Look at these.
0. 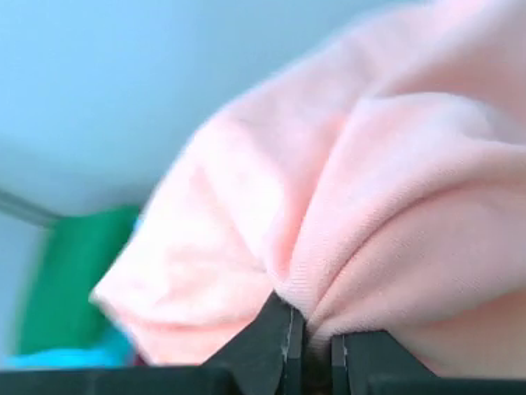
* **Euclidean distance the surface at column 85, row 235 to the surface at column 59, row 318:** 12.9 cm
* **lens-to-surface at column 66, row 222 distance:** 91.9 cm
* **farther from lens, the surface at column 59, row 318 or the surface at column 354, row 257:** the surface at column 59, row 318
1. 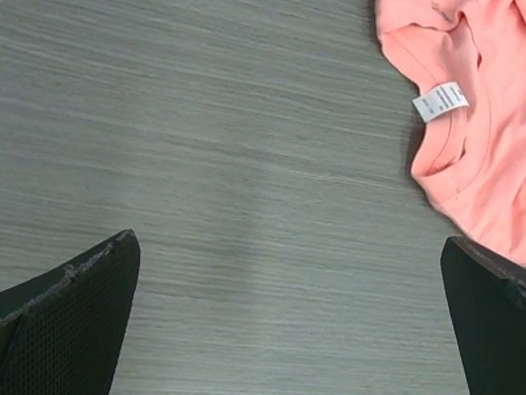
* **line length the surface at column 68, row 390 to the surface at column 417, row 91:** 33.8 cm
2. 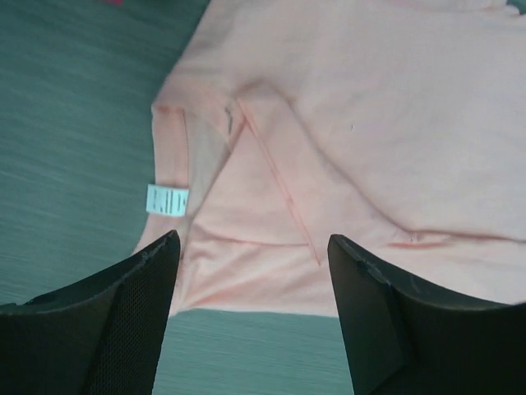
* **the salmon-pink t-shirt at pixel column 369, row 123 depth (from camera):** 29.3 cm
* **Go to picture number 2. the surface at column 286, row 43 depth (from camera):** 26.3 cm
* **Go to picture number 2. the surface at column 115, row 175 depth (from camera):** 27.6 cm
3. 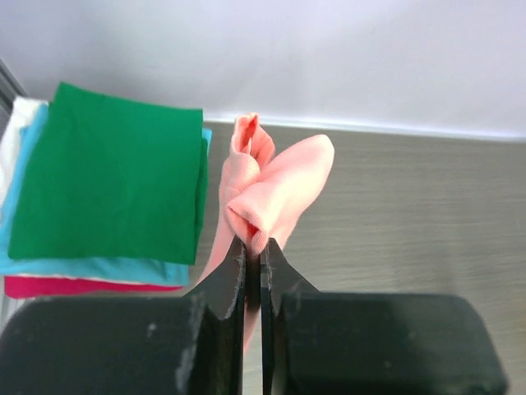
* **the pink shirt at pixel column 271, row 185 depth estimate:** 14.8 cm
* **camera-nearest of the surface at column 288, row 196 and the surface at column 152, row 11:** the surface at column 288, row 196
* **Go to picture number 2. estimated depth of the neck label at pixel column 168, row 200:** 28.3 cm
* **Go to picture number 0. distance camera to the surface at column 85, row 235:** 84.9 cm
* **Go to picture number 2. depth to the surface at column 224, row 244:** 30.8 cm
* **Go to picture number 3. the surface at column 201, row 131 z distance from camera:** 42.4 cm
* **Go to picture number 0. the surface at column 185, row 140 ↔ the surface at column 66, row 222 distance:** 25.3 cm
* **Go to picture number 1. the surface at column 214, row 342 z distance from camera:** 33.0 cm
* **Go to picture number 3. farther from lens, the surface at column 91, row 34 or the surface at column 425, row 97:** the surface at column 425, row 97
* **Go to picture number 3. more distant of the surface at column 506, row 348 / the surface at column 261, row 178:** the surface at column 506, row 348
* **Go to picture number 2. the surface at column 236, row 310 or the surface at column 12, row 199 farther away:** the surface at column 236, row 310
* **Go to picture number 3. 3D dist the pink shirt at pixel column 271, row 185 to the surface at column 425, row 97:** 58.1 cm
